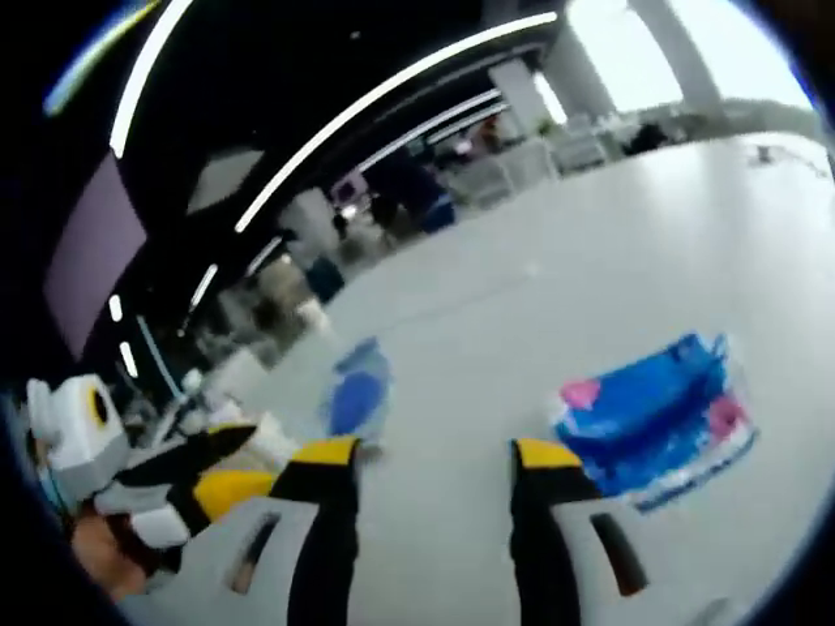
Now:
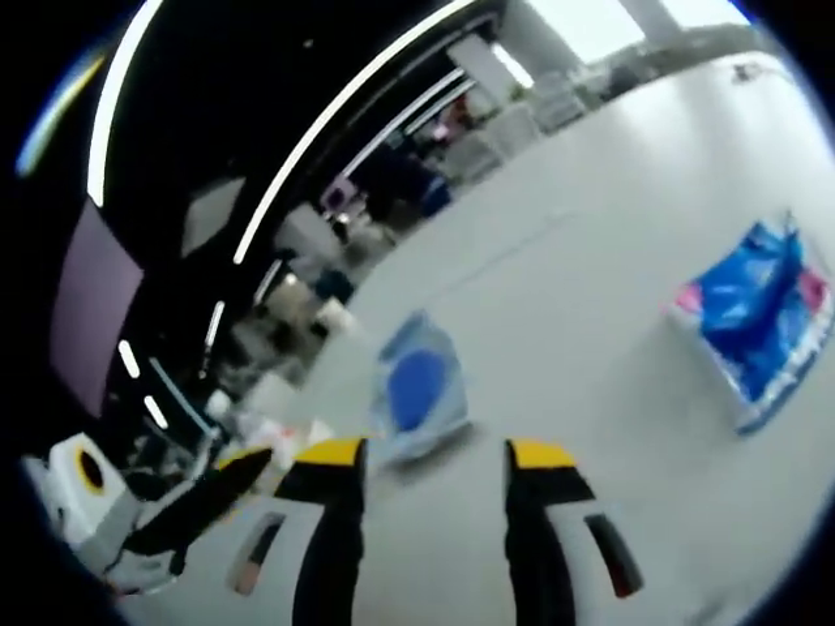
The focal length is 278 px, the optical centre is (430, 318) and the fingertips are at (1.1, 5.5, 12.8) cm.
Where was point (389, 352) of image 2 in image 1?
[342, 366]
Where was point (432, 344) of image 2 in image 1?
[374, 370]
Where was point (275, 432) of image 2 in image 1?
[236, 413]
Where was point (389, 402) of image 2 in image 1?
[331, 410]
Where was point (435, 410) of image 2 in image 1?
[359, 427]
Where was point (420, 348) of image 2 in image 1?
[364, 371]
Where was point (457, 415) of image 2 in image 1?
[371, 436]
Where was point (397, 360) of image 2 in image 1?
[345, 375]
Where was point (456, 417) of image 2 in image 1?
[370, 438]
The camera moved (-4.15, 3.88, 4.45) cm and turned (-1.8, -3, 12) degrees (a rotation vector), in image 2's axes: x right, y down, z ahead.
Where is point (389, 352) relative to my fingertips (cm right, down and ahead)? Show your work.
In image 1: (342, 366)
Lens distortion: too large to triangulate
Depth by eye ≈ 38.3 cm
Right of the camera ≈ -5.8 cm
Down from the camera ≈ 4.8 cm
From the fingertips = (right, down, depth) - fingertips = (-5.8, 4.8, 38.3) - (1.1, 5.5, 12.8) = (-6.9, -0.7, 25.5) cm
If I closed now, would that point be between the fingertips? no
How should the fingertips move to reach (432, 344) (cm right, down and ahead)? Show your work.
In image 1: (374, 370)
Lens distortion: small
Corrected for the turn = (374, 370) rotated by (1.8, 3, -12) degrees = (400, 370)
Shift in x = 400 - 432 = -32 px
Pixels from centre = 400 - 430 = -30 px
Depth = (focal length · move right - pixels from centre · move ahead) / shift = (278 · (-4.15) - (-30) · 4.45) / (-32) = (-1153.7 - (-133.5)) / (-32) = -1020.2 / (-32) = 31.9 cm
Right of the camera = (x - centre x) · depth / focal length = (432 - 430) · 31.9 / 278 = 0.2 cm
Down from the camera = (y - centre y) · depth / focal length = (344 - 318) · 31.9 / 278 = 3.0 cm
From the fingertips = (right, down, depth) - fingertips = (0.2, 3.0, 31.9) - (1.1, 5.5, 12.8) = (-0.9, -2.5, 19.1) cm
If I closed now, would that point be between the fingertips? no
